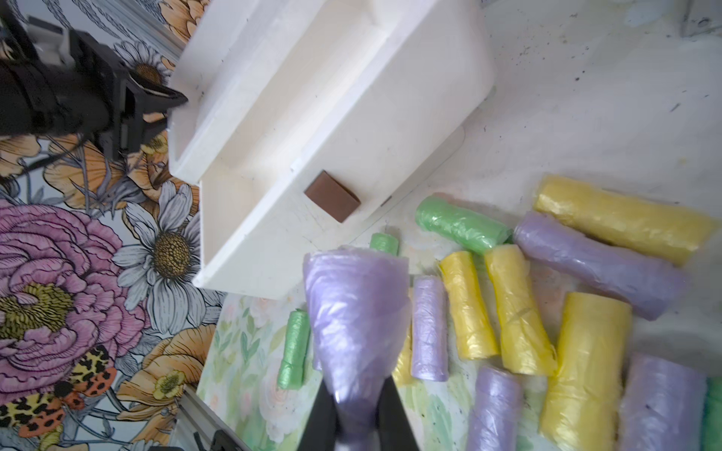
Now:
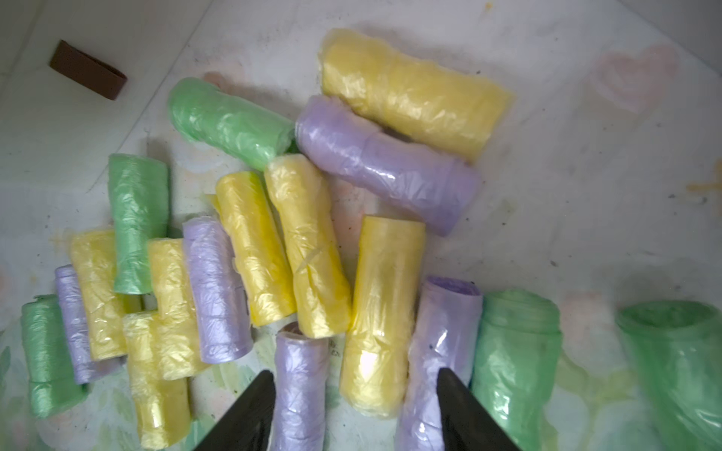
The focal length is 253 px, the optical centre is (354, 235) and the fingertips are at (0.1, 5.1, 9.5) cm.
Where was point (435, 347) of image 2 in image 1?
[653, 407]
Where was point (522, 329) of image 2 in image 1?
out of view
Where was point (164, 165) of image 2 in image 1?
[397, 242]
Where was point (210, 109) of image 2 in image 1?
[449, 214]
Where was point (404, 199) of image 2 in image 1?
[610, 283]
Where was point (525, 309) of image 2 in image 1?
out of view
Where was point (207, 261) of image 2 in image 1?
[430, 304]
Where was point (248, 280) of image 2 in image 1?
[460, 323]
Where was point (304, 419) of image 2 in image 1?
[500, 444]
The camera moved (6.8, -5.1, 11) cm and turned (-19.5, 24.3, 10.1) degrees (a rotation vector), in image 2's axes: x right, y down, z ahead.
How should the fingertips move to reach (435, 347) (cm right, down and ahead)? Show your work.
Match in image 1: (653, 407)
Lens distortion: small
Corrected for the turn = (653, 407) rotated by (19.5, -24.3, -10.1) degrees = (468, 246)
Disparity in y = 246 - 347 = -101 px
Pixels from centre = 246 - 235 = 11 px
Depth = (focal length * move down - pixels from centre * move ahead) / disparity = (253 * (-5.1) - 11 * 11) / (-101) = (-1290.3 - 121) / (-101) = -1411.3 / (-101) = 14.0 cm
Right of the camera ≈ 4.5 cm
Down from the camera ≈ 5.8 cm
From the fingertips = (right, down, depth) - fingertips = (4.5, 5.8, 14.0) - (0.1, 5.1, 9.5) = (4.4, 0.7, 4.5) cm
Between the fingers? no
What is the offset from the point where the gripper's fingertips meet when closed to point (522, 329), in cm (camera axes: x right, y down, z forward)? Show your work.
Match in image 1: out of view, so can't triangulate
Depth ≈ 12.3 cm
Right of the camera ≈ 8.2 cm
Down from the camera ≈ 4.3 cm
From the fingertips = (right, down, depth) - fingertips = (8.2, 4.3, 12.3) - (0.1, 5.1, 9.5) = (8.1, -0.8, 2.8) cm
Between the fingers? no
